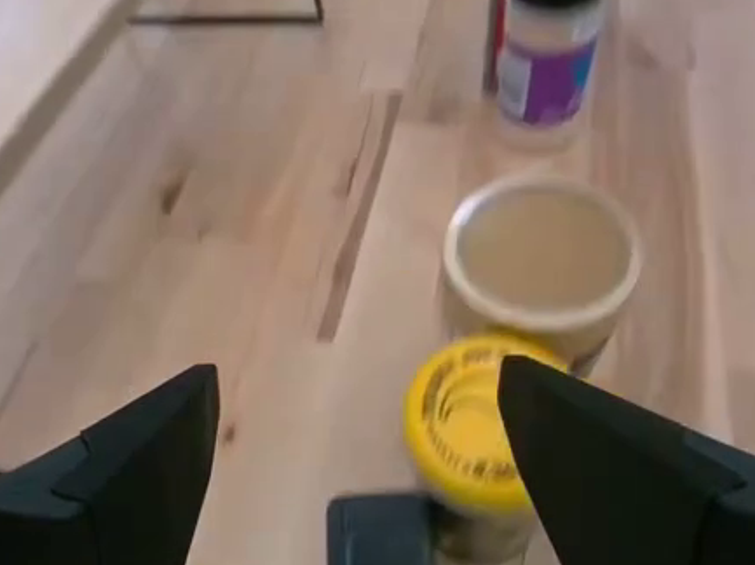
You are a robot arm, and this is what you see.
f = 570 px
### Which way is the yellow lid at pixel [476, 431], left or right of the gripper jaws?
right

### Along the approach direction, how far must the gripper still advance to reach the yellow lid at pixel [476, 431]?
3.2 centimeters

